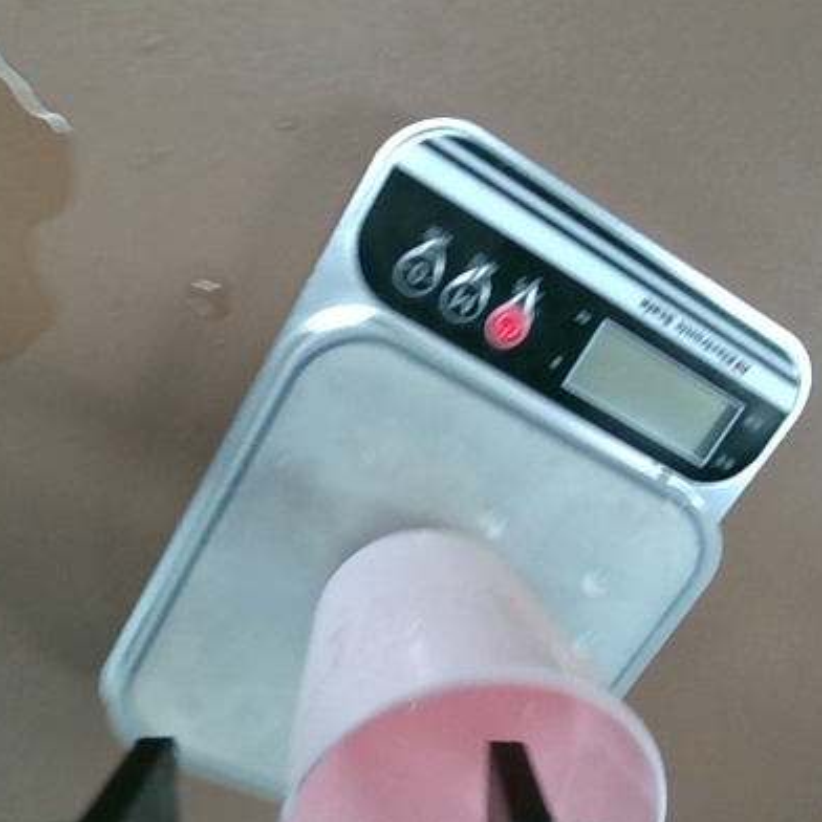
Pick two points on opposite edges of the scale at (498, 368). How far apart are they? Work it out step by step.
Real span ≈ 14.6 cm
Opposite edges: (245, 403), (669, 633)
Apparent span = √((669 − 245)² + (633 − 403)²) = 482 px
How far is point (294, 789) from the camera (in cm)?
16.1
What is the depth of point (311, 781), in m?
0.173
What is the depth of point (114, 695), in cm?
24.5
